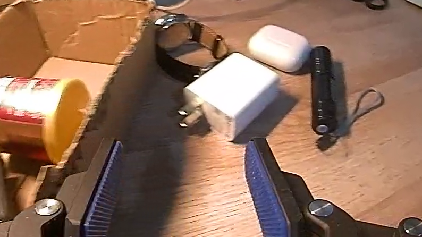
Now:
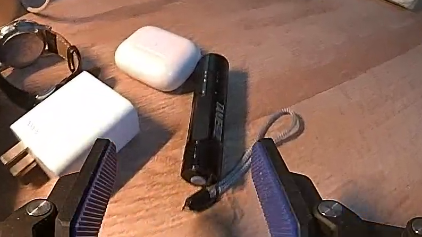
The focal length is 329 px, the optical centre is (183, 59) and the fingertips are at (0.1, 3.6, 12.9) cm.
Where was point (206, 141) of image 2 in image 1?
[327, 103]
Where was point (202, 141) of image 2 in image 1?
[325, 103]
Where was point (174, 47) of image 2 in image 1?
[295, 40]
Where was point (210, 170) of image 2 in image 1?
[333, 120]
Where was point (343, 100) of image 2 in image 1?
[409, 85]
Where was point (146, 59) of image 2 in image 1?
[276, 47]
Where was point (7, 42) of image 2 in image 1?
[165, 29]
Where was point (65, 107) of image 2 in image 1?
[228, 76]
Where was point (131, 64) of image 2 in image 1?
[263, 50]
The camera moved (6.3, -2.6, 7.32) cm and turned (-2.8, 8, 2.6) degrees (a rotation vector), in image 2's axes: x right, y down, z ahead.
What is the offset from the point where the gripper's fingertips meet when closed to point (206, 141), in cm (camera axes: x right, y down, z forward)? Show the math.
In image 1: (327, 103)
Lens distortion: too large to triangulate
Estimated depth ≈ 16.5 cm
Right of the camera = (x − centre x) × depth ÷ focal length = (206 − 183) × 16.5 ÷ 329 = 1.2 cm
Down from the camera = (y − centre y) × depth ÷ focal length = (141 − 59) × 16.5 ÷ 329 = 4.1 cm
Offset = (right, down, depth) − fingertips = (1.2, 4.1, 16.5) − (0.1, 3.6, 12.9) = (1.1, 0.5, 3.6) cm
Between the fingers? no
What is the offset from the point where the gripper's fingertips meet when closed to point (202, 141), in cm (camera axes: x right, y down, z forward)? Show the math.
In image 1: (325, 103)
Lens distortion: too large to triangulate
Estimated depth ≈ 16.5 cm
Right of the camera = (x − centre x) × depth ÷ focal length = (202 − 183) × 16.5 ÷ 329 = 1.0 cm
Down from the camera = (y − centre y) × depth ÷ focal length = (141 − 59) × 16.5 ÷ 329 = 4.1 cm
Offset = (right, down, depth) − fingertips = (1.0, 4.1, 16.5) − (0.1, 3.6, 12.9) = (0.9, 0.5, 3.6) cm
Between the fingers? no
